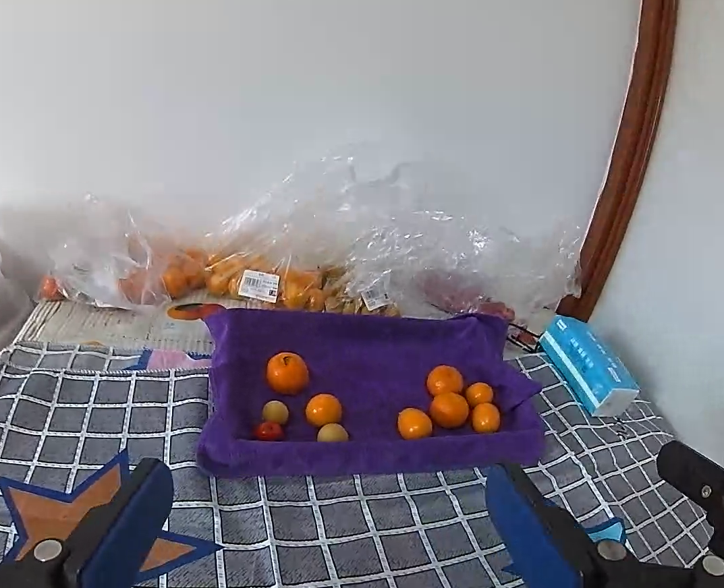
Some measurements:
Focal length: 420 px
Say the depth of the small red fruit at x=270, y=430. 33.9 cm
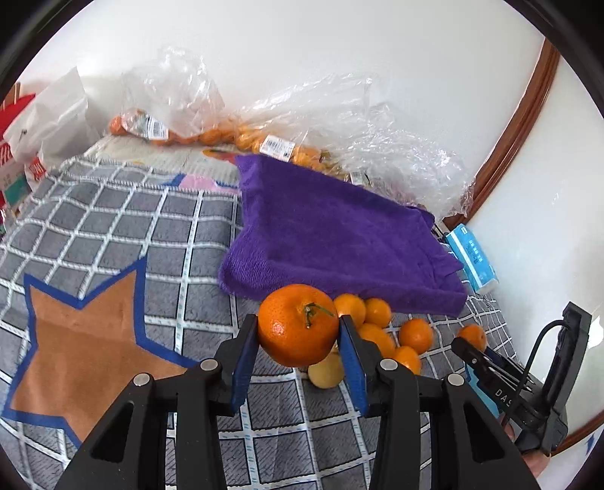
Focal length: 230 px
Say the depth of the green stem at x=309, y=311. 10.4 cm
